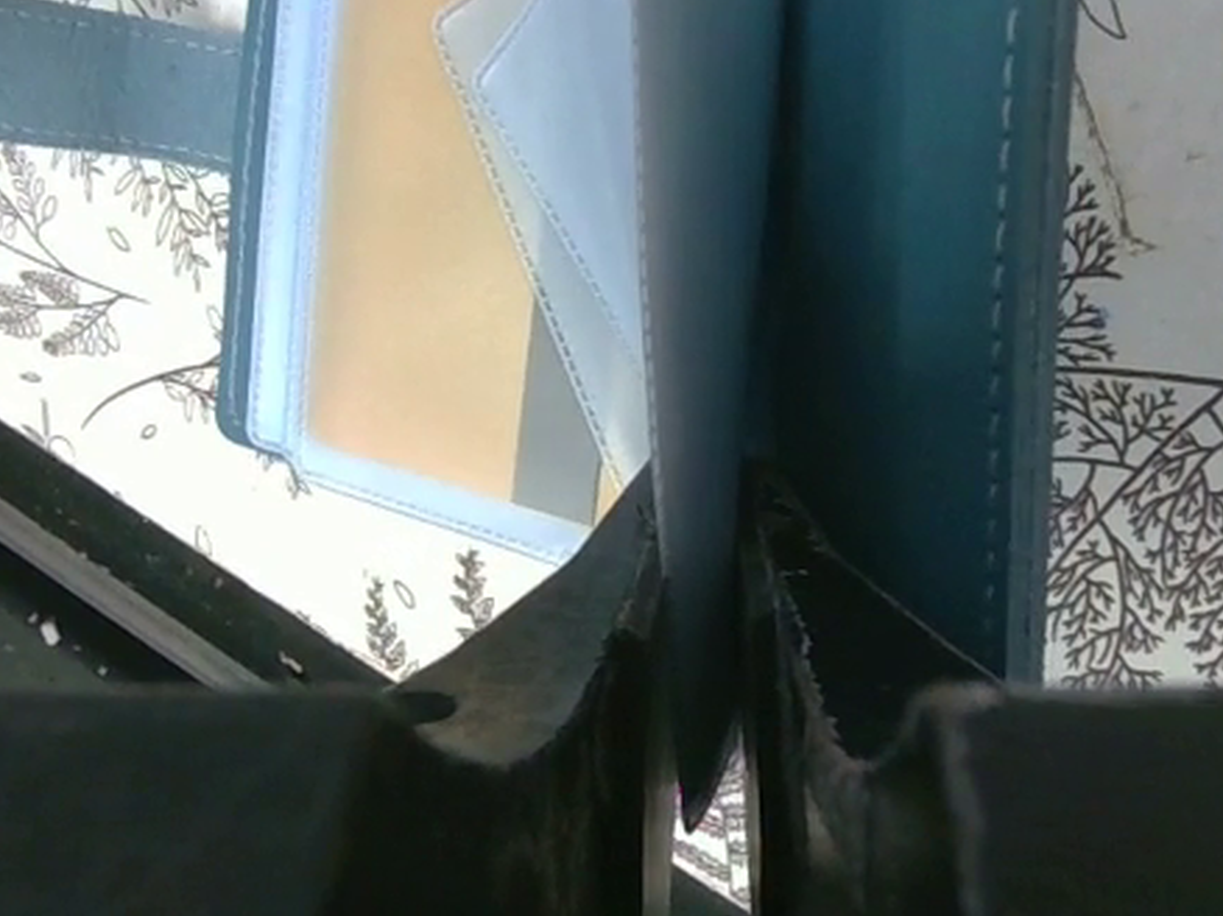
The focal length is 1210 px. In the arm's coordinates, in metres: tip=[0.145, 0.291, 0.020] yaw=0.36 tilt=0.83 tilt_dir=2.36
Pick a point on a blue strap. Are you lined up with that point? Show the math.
Blue strap: at (82, 74)
Spot straight below the gripper: (762, 458)
Offset right in the picture: about -0.118 m
Offset up in the picture: about 0.055 m
Picture right, in the arm's axes = (cos(yaw), sin(yaw)) = (cos(0.36), sin(0.36)) = (0.936, 0.352)
Picture up, in the arm's axes = (-sin(yaw), cos(yaw)) = (-0.352, 0.936)
Move = offset right * picture right + offset up * picture up = -0.118 * (0.936, 0.352) + 0.055 * (-0.352, 0.936) = (-0.130, 0.010) m
Goal = tip + move = (0.145, 0.291) + (-0.130, 0.010) = (0.015, 0.301) m
Distance to move = sqrt((-0.130)^2 + 0.010^2) = 0.130 m
Lined up (within 0.02 m)? 0.130 >= 0.02, so no
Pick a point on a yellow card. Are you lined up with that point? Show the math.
Yellow card: at (414, 188)
Spot straight below the gripper: (762, 458)
Offset right in the picture: about -0.050 m
Offset up in the picture: about 0.036 m
Picture right, in the arm's axes = (cos(yaw), sin(yaw)) = (cos(0.36), sin(0.36)) = (0.936, 0.352)
Picture up, in the arm's axes = (-sin(yaw), cos(yaw)) = (-0.352, 0.936)
Move = offset right * picture right + offset up * picture up = -0.050 * (0.936, 0.352) + 0.036 * (-0.352, 0.936) = (-0.059, 0.016) m
Goal = tip + move = (0.145, 0.291) + (-0.059, 0.016) = (0.086, 0.307) m
Distance to move = sqrt((-0.059)^2 + 0.016^2) = 0.061 m
Lined up (within 0.02 m)? 0.061 >= 0.02, so no
